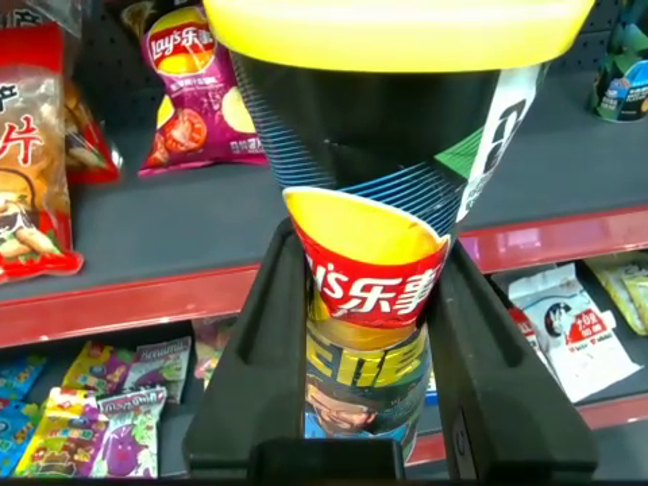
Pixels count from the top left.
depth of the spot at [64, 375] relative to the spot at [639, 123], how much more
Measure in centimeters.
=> 28.2 cm
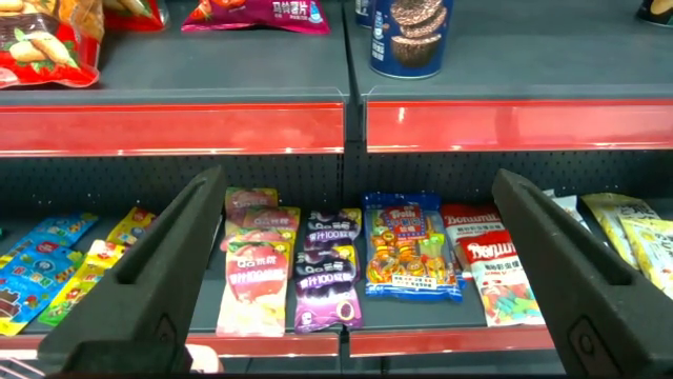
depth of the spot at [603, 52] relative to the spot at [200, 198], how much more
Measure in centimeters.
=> 23.6 cm
